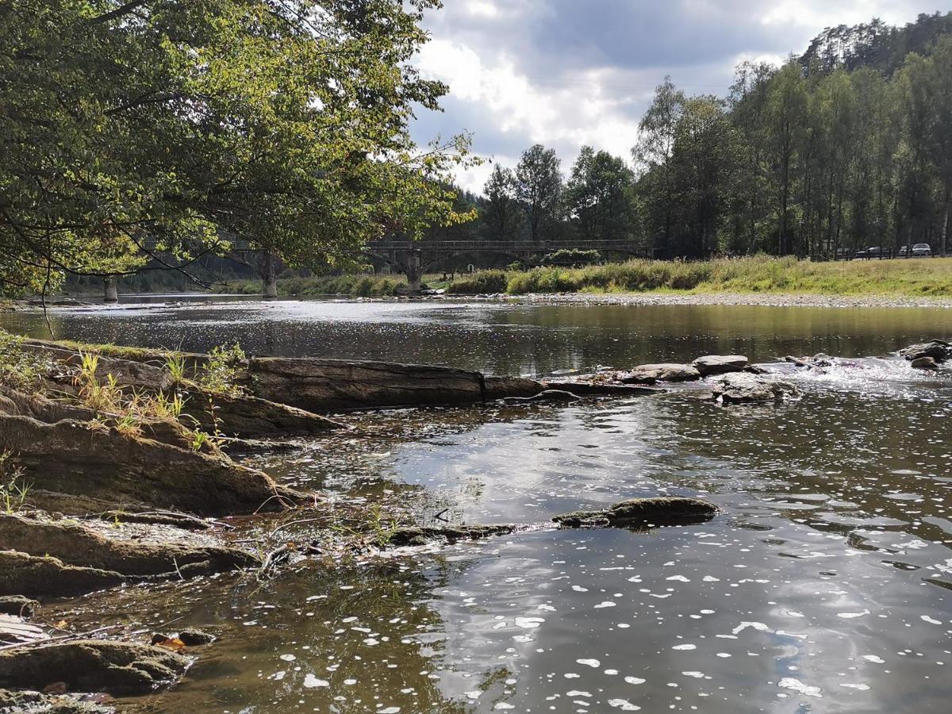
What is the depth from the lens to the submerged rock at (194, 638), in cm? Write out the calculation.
Edges: (177, 637), (215, 637)
True span parallel to the image plane ≈ 27.5 cm
Span in pixels = 215 - 177 = 38 px
Focal length ≈ 690 px
Distance = focal length * true span / span in pixels = 690 * 27.5 / 38 = 499.3 cm
